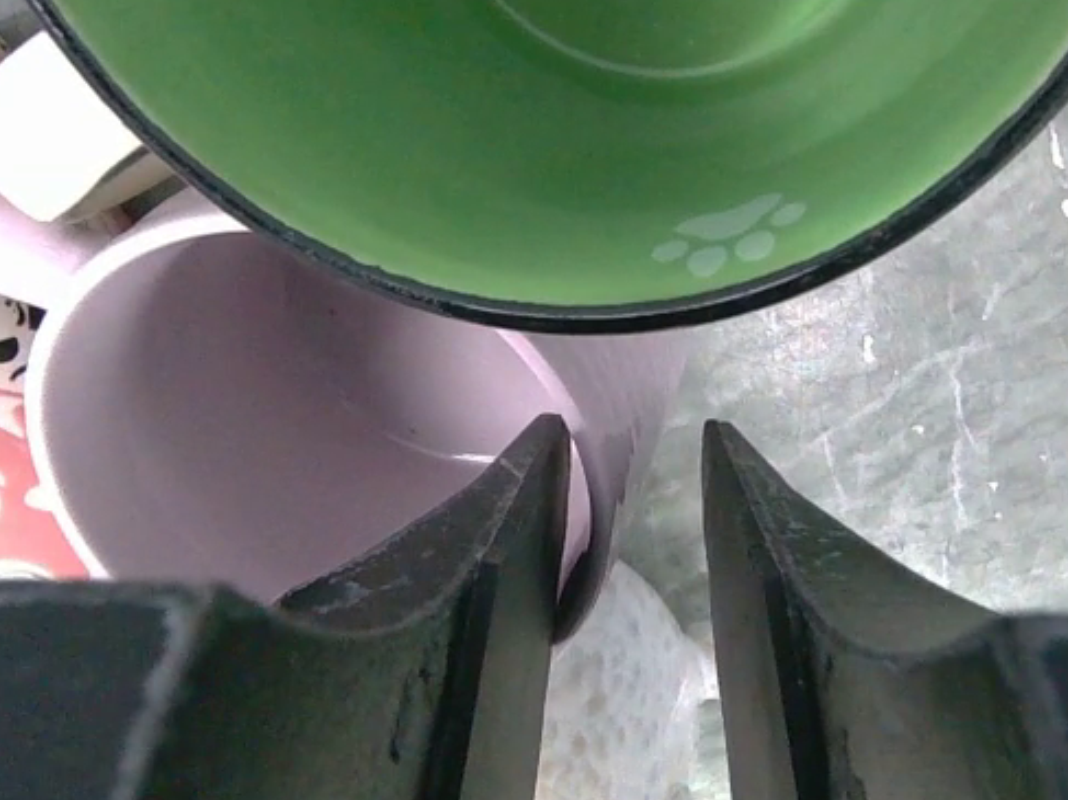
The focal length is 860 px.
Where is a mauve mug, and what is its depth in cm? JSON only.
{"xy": [242, 415], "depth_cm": 16.7}
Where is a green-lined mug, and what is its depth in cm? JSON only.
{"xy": [549, 60], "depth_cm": 16.6}
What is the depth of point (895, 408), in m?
0.20
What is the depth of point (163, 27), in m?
0.08
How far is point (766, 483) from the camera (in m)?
0.11
